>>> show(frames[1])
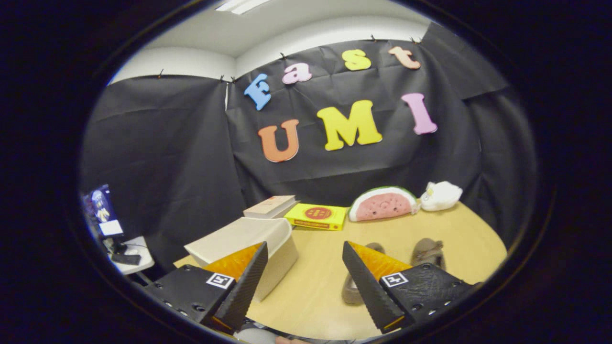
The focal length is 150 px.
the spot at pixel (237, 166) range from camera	119 cm
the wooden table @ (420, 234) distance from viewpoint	39 cm
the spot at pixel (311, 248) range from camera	49 cm
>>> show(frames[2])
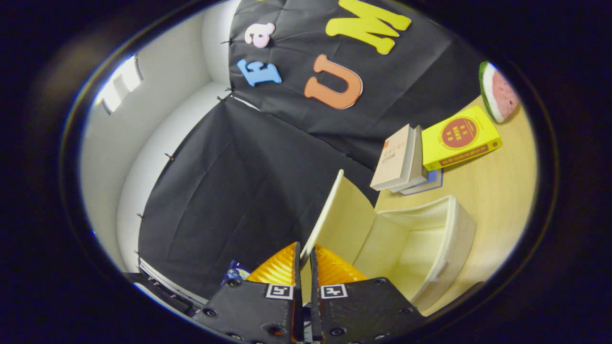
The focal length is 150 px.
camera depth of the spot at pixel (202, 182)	91 cm
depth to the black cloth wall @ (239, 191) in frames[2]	96 cm
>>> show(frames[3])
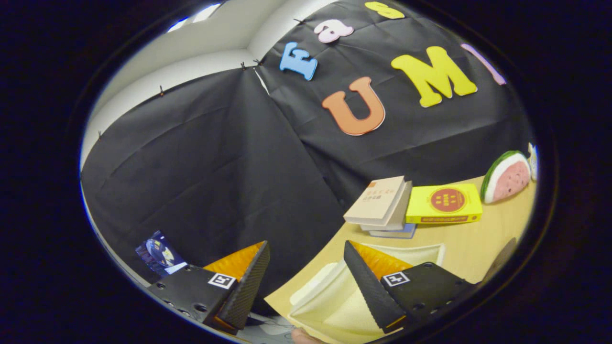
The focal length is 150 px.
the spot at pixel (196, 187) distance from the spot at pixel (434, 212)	109 cm
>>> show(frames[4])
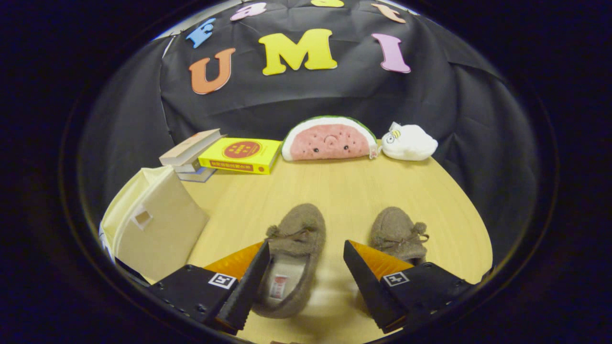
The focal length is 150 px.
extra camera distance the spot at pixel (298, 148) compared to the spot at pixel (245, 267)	38 cm
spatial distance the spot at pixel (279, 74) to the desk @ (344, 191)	68 cm
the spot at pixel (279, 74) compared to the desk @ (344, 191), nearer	the desk @ (344, 191)
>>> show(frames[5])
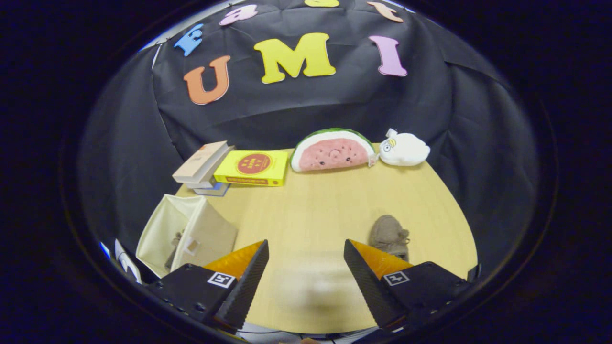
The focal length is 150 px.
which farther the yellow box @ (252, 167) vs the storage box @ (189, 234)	the yellow box
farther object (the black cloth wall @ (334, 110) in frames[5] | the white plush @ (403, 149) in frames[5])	the black cloth wall
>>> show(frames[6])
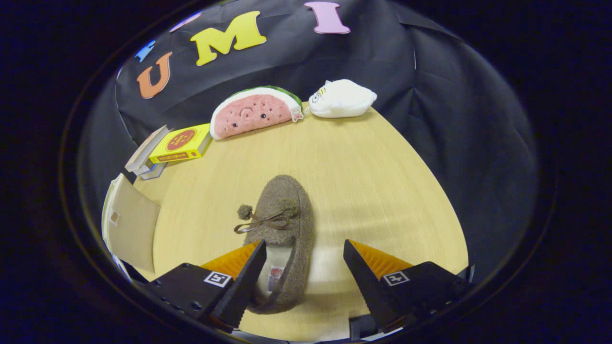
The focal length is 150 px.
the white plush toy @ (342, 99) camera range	36 cm
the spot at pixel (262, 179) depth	30 cm
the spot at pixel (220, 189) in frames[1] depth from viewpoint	104 cm
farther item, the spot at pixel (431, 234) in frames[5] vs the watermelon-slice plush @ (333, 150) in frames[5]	the watermelon-slice plush @ (333, 150) in frames[5]
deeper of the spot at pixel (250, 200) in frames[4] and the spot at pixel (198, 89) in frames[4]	the spot at pixel (198, 89) in frames[4]
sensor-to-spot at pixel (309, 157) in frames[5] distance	52 cm
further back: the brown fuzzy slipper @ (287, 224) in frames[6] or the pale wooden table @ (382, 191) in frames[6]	the pale wooden table
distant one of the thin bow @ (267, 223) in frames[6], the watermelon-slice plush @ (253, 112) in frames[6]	the watermelon-slice plush
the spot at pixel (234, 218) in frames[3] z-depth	78 cm
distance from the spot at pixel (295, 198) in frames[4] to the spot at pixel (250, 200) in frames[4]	11 cm
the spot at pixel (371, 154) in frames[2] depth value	95 cm
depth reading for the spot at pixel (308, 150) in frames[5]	52 cm
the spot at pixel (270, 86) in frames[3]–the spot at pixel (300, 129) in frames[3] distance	49 cm
